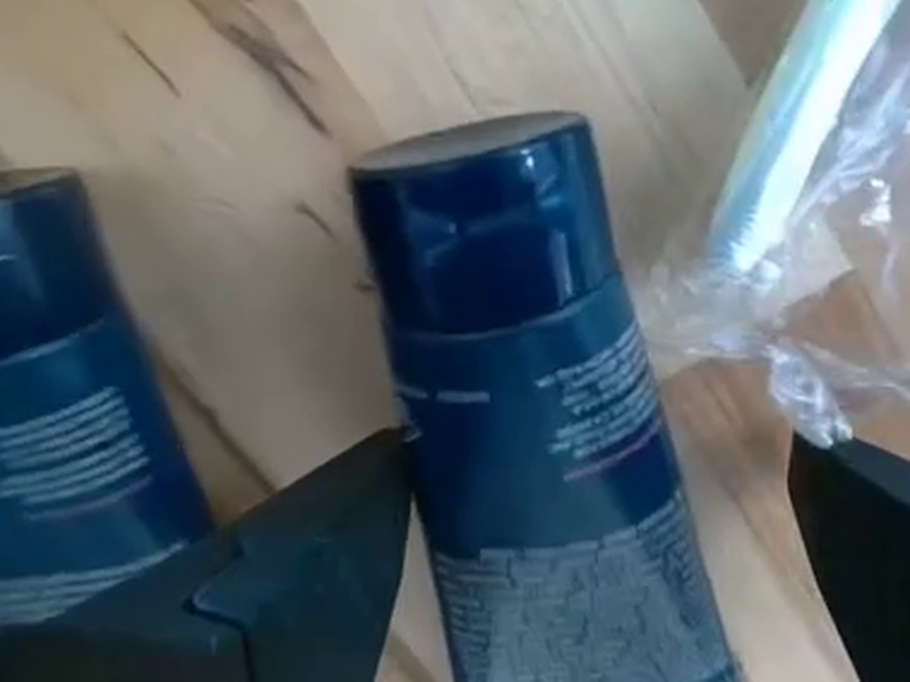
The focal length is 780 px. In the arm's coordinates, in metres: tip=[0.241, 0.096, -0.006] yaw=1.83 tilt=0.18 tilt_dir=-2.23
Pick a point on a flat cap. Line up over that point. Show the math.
Flat cap: at (491, 231)
Spot straight below the gripper: (616, 451)
Gap right in the picture ≈ -0.014 m
Gap up in the picture ≈ 0.033 m
Picture right, in the arm's axes = (cos(yaw), sin(yaw)) = (cos(1.83), sin(1.83)) = (-0.256, 0.967)
Picture up, in the arm's axes = (-sin(yaw), cos(yaw)) = (-0.967, -0.256)
Move = gap right × picture right + gap up × picture up = -0.014 × (-0.256, 0.967) + 0.033 × (-0.967, -0.256) = (-0.028, -0.022) m
Target = tip + move = (0.241, 0.096) + (-0.028, -0.022) = (0.213, 0.074) m
Distance to move = √((-0.028)² + (-0.022)²) = 0.036 m
Lined up to begin with (within 0.02 m)? 0.036 ≥ 0.02, so no
